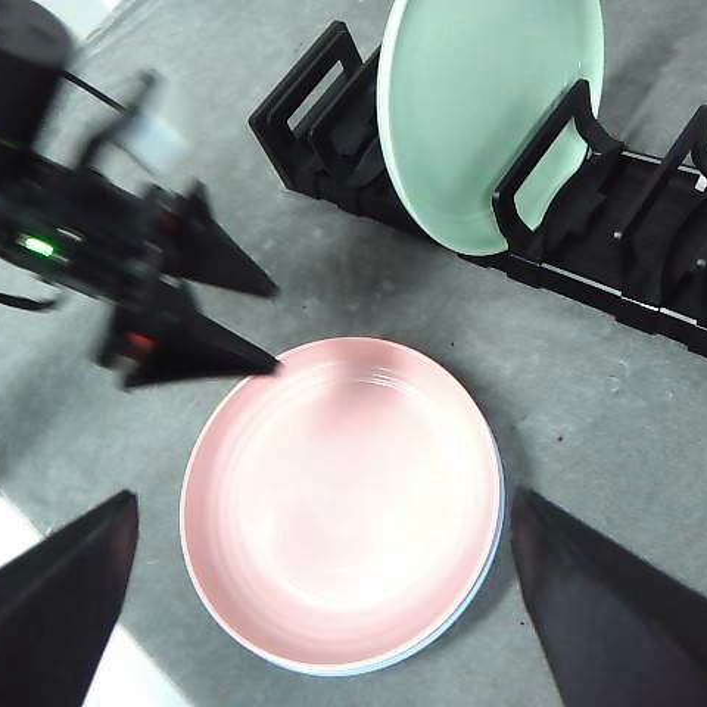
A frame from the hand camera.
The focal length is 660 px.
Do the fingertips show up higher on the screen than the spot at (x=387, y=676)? yes
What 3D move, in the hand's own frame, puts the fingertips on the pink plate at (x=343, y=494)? right: 12 mm, then down: 162 mm, then forward: 251 mm
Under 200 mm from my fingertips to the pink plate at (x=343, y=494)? no
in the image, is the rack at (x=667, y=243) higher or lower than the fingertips higher
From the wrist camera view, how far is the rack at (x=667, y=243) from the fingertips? 361 mm
